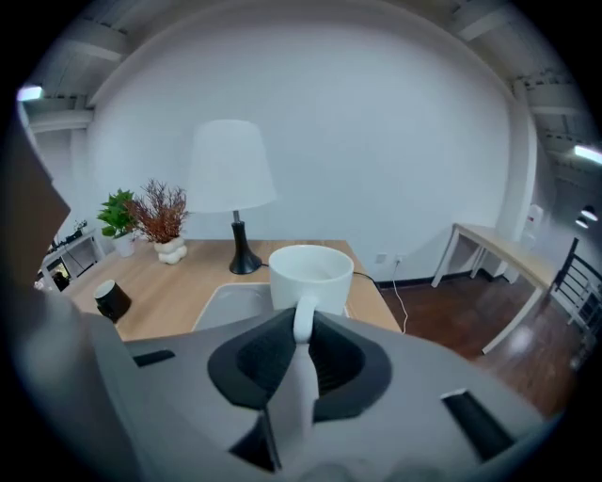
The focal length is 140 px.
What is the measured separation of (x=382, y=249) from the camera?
110.2 cm

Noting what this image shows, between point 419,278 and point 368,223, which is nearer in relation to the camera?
point 368,223

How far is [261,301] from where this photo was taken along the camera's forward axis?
0.214 m

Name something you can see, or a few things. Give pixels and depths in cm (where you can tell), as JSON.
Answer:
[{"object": "black cup", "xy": [113, 301]}, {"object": "tray", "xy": [224, 303], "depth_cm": 20.7}, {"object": "white cup", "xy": [311, 276]}]

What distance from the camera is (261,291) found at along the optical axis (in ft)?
0.712

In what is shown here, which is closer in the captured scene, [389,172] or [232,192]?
[232,192]

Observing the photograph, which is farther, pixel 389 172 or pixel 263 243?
pixel 389 172

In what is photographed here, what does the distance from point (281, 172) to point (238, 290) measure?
86.6 cm

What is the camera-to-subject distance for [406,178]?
835mm

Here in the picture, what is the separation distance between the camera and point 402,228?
39.68 inches

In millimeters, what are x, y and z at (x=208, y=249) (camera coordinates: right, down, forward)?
(-365, 39, 492)

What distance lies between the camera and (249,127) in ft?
0.741

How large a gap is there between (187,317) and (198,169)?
302 millimetres

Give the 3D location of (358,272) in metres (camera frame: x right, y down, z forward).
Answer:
(0.164, 0.098, 0.392)

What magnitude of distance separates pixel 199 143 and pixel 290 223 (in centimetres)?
84.2

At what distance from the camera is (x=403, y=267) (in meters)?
1.175

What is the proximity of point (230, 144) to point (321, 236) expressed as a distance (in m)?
0.916

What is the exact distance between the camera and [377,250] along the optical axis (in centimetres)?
110.9
